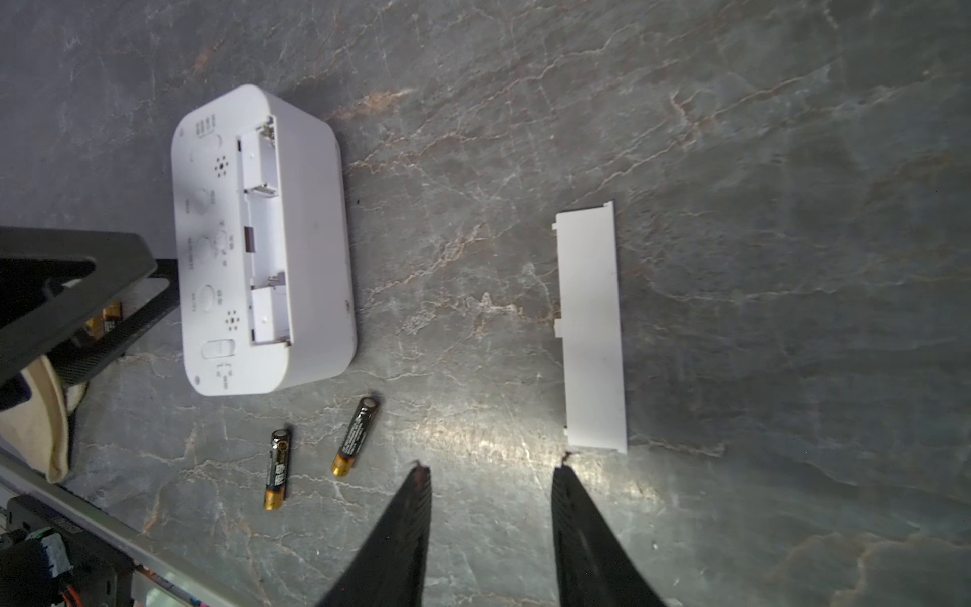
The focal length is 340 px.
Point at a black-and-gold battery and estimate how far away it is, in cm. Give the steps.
Pixel: (278, 471)
Edge pixels: (273, 509), (282, 429)
Apparent size = sqrt((282 - 273)^2 + (509 - 429)^2) = 81 px
Actual size: about 4.6 cm
Distance from the camera = focal length * actual size / apparent size = 340 * 4.6 / 81 = 19.3 cm
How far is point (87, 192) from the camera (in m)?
0.302
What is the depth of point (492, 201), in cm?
16.7
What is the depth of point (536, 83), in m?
0.160
